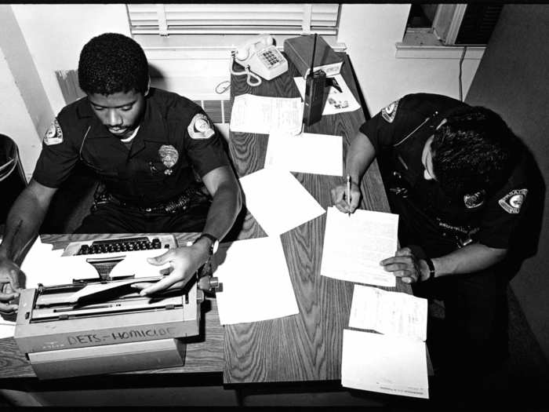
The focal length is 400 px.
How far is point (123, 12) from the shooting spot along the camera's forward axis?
2.07m

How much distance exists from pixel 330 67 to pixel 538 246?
1290 mm

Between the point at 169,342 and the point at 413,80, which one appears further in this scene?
the point at 413,80

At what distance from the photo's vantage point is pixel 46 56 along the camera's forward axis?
219 centimetres

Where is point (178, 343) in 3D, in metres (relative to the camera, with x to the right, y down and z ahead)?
(-0.25, 0.35, 1.03)

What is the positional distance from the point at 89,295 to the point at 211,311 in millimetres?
387

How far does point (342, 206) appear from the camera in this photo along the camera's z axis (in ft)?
4.60

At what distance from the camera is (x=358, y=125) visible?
1.75m

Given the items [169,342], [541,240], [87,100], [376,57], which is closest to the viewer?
[169,342]

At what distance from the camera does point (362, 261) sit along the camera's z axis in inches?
50.2

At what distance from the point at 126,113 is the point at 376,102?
1.75 meters

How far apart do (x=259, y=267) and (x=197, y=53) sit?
4.87ft

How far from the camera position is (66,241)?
125cm

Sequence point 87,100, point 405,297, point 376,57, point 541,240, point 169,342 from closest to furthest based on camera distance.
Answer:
point 169,342 → point 405,297 → point 87,100 → point 541,240 → point 376,57

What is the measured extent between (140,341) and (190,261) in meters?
0.23

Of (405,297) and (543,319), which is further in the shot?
(543,319)

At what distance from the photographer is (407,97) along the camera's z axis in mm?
1592

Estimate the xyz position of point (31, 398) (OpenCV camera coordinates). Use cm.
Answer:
(-79, 62, 130)

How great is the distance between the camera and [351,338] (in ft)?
3.66

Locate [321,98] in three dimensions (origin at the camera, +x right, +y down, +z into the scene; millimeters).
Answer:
(193, -445, 1662)

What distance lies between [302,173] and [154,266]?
0.74 m

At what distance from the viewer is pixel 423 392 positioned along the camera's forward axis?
103cm

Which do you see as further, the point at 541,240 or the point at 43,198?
the point at 541,240
